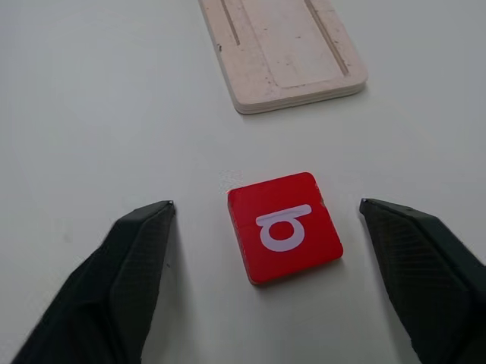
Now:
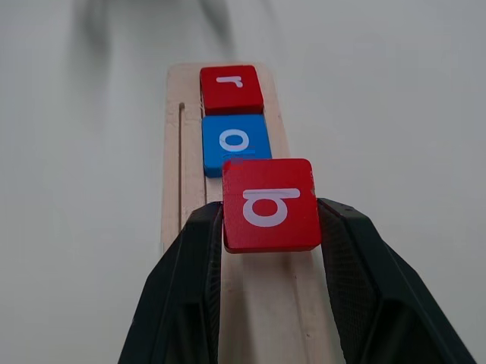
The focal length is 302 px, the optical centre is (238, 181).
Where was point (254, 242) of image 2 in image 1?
moved
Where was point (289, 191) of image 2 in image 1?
moved
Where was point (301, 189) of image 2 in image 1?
moved
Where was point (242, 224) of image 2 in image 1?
moved
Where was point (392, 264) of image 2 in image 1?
on the gripper
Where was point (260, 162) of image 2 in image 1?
moved
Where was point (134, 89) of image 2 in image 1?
out of view
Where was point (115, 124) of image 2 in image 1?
out of view
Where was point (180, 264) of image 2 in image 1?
on the gripper
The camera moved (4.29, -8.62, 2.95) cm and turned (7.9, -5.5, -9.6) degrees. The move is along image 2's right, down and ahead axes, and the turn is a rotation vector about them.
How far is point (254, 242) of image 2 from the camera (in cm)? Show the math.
In image 1: it moved, so can't triangulate
Depth by eye ≈ 9.2 cm
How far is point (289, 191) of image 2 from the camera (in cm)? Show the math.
In image 1: it moved, so can't triangulate
Depth by eye ≈ 9.9 cm
